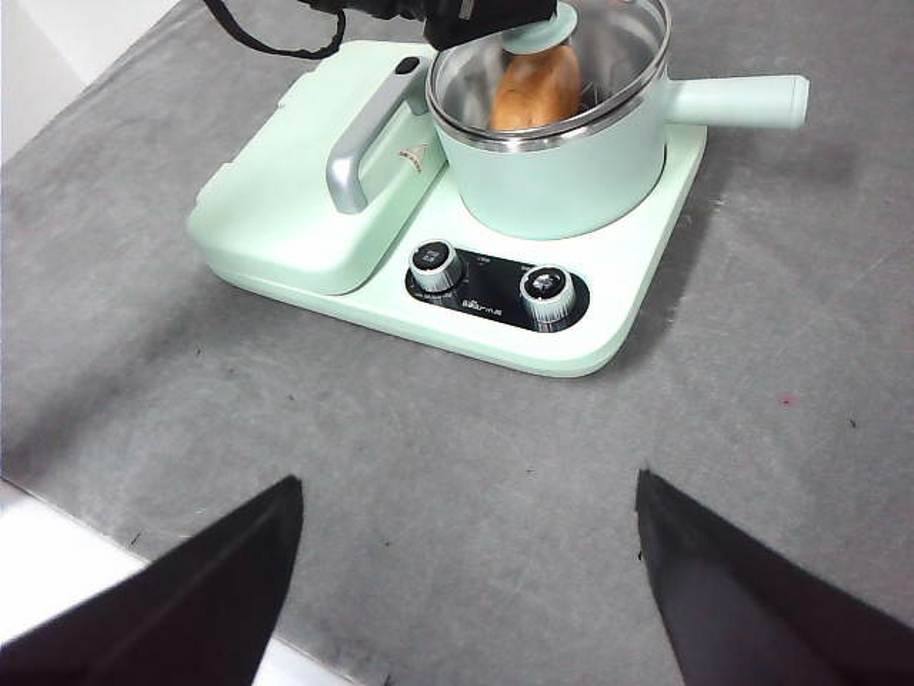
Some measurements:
If I exchange the positions of the knob at (436, 265) and the lid at (620, 36), which way does the lid at (620, 36) travel in this photo, right or left?
Answer:
Left
Which of the lid at (620, 36) or the knob at (436, 265) would a wiper moving downward from the image's top border reach sooner?
Answer:
The lid
